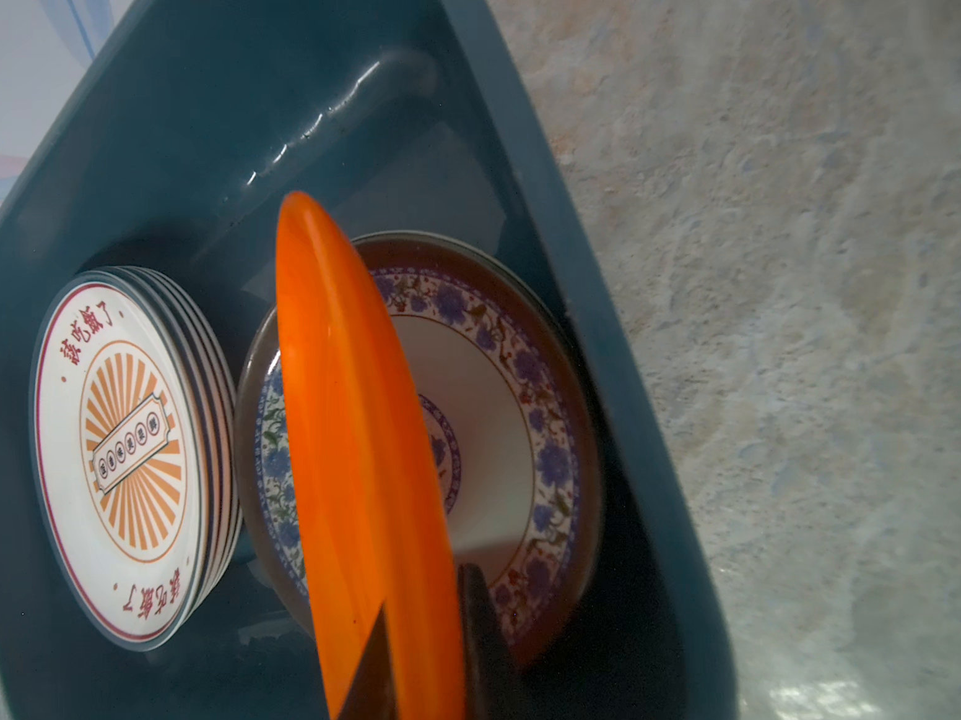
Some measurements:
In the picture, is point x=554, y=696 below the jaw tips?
Yes.
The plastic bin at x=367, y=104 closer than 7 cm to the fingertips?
No.
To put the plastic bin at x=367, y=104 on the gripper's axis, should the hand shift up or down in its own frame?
Up.
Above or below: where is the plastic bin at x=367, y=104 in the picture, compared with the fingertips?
Above.
